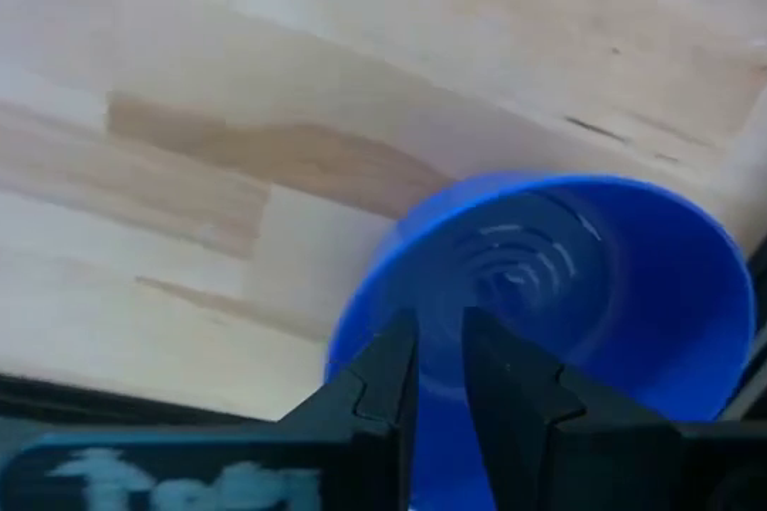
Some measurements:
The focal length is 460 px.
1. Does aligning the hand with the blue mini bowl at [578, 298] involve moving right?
Yep.
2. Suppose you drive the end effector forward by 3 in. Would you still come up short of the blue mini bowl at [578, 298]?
Nope.
